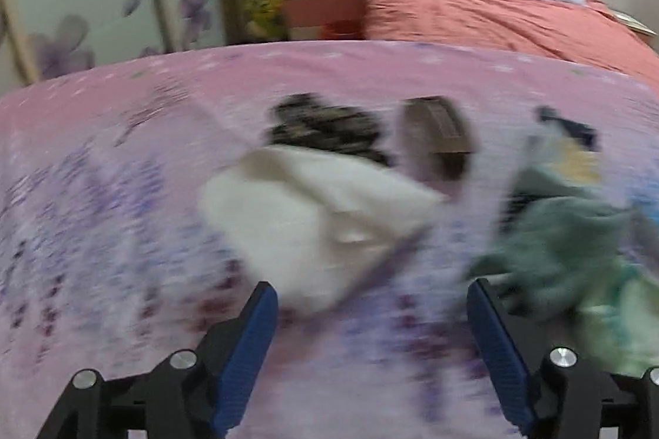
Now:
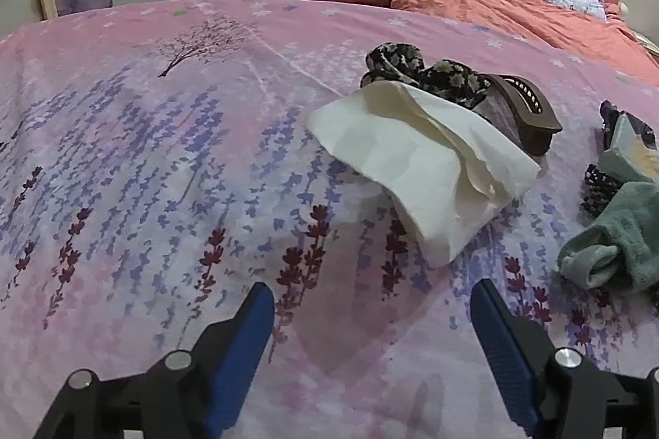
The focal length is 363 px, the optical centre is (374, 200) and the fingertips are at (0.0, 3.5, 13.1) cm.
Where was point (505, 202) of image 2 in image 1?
[394, 242]
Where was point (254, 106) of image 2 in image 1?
[189, 168]
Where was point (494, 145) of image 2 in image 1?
[373, 189]
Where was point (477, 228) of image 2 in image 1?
[364, 271]
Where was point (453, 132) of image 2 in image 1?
[320, 187]
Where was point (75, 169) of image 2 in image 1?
[51, 240]
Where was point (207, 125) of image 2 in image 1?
[150, 191]
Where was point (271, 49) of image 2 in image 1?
[209, 106]
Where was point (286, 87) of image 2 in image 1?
[218, 145]
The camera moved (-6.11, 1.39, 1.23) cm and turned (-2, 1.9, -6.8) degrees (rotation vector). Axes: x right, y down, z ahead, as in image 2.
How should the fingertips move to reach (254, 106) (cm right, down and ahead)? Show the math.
In image 1: (189, 168)
Lens distortion: too large to triangulate
Depth by eye ≈ 22.3 cm
Right of the camera ≈ -7.9 cm
Down from the camera ≈ -6.2 cm
From the fingertips = (right, down, depth) - fingertips = (-7.9, -6.2, 22.3) - (0.0, 3.5, 13.1) = (-7.9, -9.7, 9.2) cm
Would closing now pinch that exact spot? no
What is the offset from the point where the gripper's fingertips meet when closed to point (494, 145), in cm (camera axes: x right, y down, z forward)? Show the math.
In image 1: (373, 189)
Lens distortion: small
With the camera's turn undone = (373, 189) rotated by (2, -1.9, 6.8) degrees = (363, 176)
Disparity in x = 363 - 494 = -131 px
Pixels from centre = 363 - 374 = -11 px
Depth = (focal length * move right - pixels from centre * move ahead) / disparity = (363 * (-6.11) - (-11) * 1.23) / (-131) = (-2217.93 - (-13.53)) / (-131) = -2204.4 / (-131) = 16.8 cm
Right of the camera ≈ 5.8 cm
Down from the camera ≈ -2.7 cm
From the fingertips = (right, down, depth) - fingertips = (5.8, -2.7, 16.8) - (0.0, 3.5, 13.1) = (5.8, -6.2, 3.7) cm
Would closing now pinch that exact spot? no
